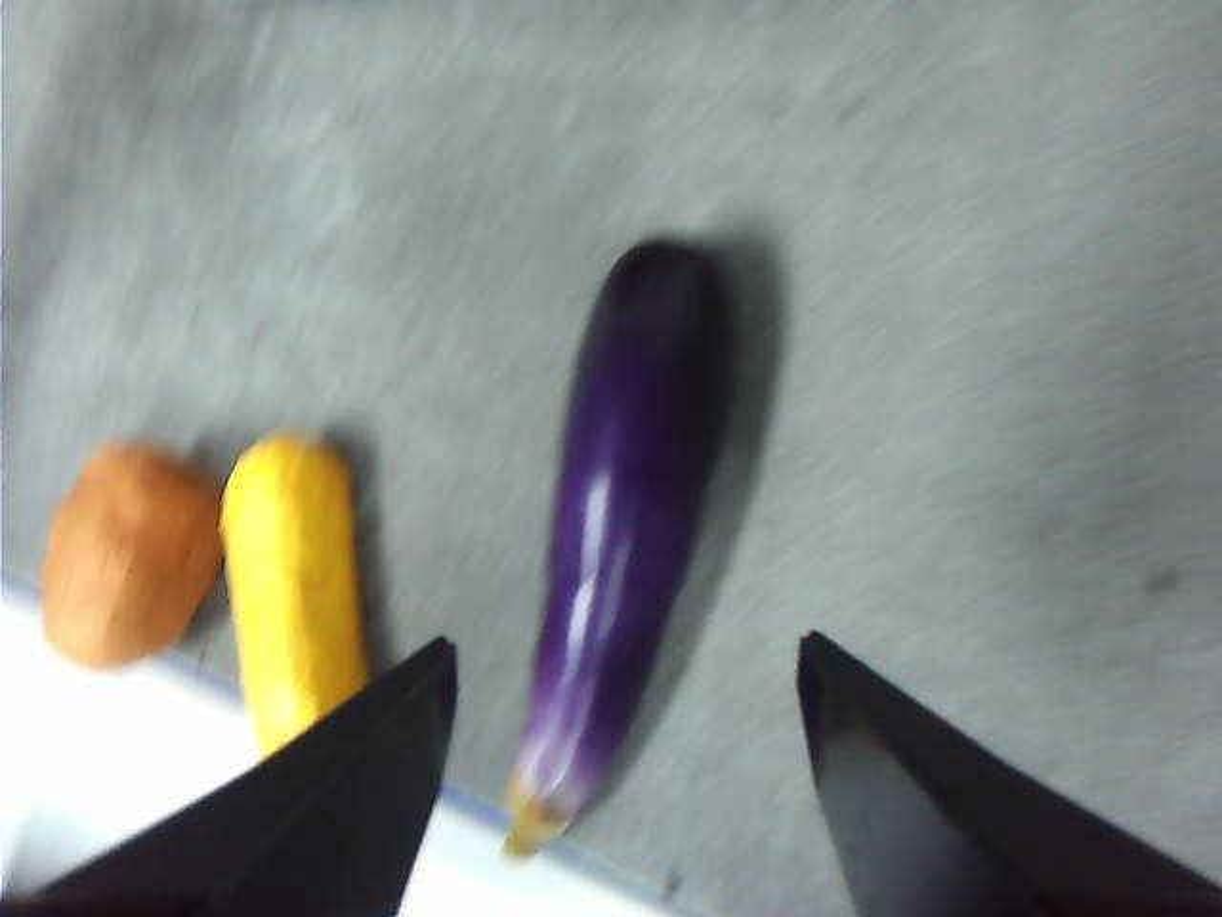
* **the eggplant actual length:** 179 mm.
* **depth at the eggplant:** 250 mm.
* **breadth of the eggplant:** 41 mm.
